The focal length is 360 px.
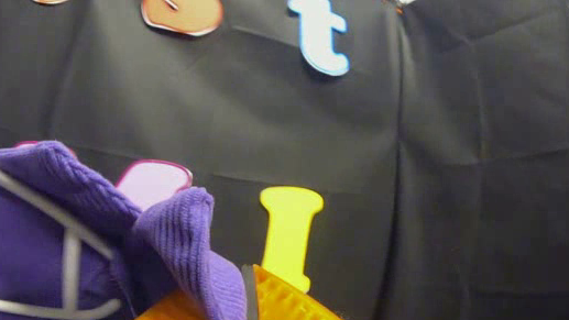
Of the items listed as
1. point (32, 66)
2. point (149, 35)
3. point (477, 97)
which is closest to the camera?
point (32, 66)

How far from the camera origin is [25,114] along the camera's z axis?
53.5cm

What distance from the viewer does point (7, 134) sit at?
0.51 meters

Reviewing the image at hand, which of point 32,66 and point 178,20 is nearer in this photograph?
point 32,66

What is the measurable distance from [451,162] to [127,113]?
83.2 cm

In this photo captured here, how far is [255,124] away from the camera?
0.78m

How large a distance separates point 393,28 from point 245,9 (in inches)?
22.53

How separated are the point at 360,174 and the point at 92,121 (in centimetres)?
66.1

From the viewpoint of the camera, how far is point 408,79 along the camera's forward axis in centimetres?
107.9

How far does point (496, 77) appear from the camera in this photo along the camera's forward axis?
32.74 inches

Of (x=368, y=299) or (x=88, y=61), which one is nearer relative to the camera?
(x=88, y=61)

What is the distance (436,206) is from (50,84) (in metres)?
1.00

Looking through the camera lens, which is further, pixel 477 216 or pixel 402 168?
pixel 402 168

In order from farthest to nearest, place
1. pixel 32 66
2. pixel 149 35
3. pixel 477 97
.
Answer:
1. pixel 477 97
2. pixel 149 35
3. pixel 32 66

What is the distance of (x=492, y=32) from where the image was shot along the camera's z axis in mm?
849

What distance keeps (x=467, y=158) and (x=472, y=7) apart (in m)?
0.54

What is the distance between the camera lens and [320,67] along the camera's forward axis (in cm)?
89.8

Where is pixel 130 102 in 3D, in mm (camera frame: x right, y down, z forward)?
(-308, -125, 648)

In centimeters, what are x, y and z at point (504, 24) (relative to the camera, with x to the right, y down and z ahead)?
(66.3, -40.2, 81.4)

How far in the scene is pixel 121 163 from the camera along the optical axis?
623mm

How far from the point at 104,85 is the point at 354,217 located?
0.69m

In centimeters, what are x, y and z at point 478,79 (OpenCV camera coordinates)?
(56.5, -23.2, 88.1)

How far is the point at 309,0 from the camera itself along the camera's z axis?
935 mm
